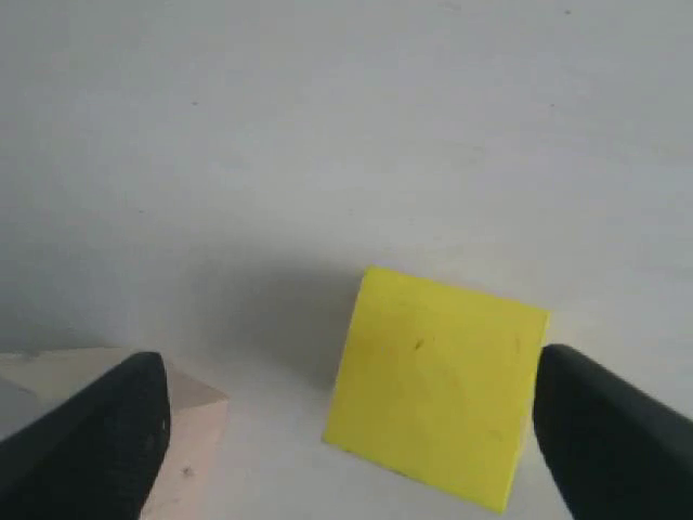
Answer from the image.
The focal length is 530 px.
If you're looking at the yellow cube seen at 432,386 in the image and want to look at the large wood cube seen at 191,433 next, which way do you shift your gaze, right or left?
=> Left
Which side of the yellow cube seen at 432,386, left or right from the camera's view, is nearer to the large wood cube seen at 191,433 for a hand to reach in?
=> Left
